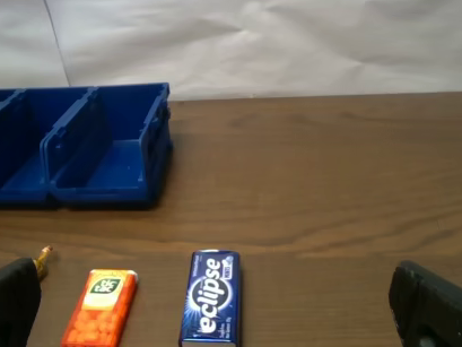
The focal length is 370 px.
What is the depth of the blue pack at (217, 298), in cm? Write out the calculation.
Physical size ≈ 3.7 cm
Endpoints: (185, 298), (238, 298)
Size in the image = 238 - 185 = 53 px
Depth = focal length * physical size / size in the image = 370 * 3.7 / 53 = 25.8 cm
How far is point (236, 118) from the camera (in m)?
0.56
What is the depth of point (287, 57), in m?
0.56
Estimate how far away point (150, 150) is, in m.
0.38
